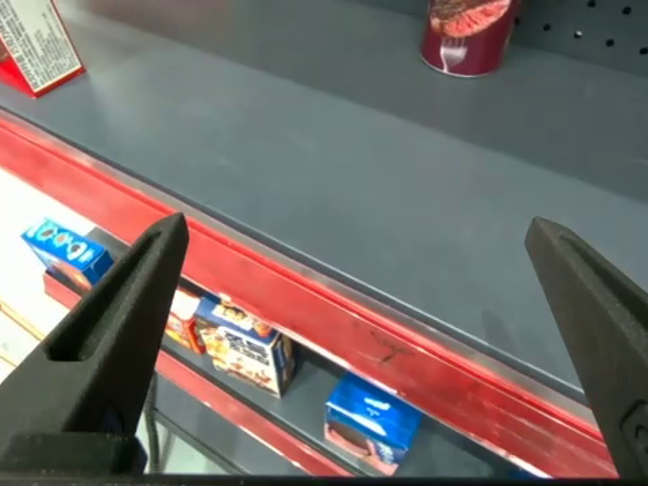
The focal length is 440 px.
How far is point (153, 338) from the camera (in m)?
0.096
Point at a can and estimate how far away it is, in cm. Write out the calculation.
Position in the image: (470, 24)
Opposite edges: (424, 38), (509, 38)
Span in pixels = 509 − 424 = 85 px
True span ≈ 6.9 cm
Depth = focal length × true span ÷ span in pixels = 440 × 6.9 ÷ 85 = 35.7 cm
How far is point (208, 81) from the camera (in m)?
0.365
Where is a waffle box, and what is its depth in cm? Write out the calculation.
Position in the image: (247, 348)
Opposite edges: (195, 322), (293, 371)
Span in pixels = √((293 − 195)² + (371 − 322)²) = 110 px
True span ≈ 14.6 cm
Depth = focal length × true span ÷ span in pixels = 440 × 14.6 ÷ 110 = 58.4 cm
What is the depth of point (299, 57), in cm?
39.0
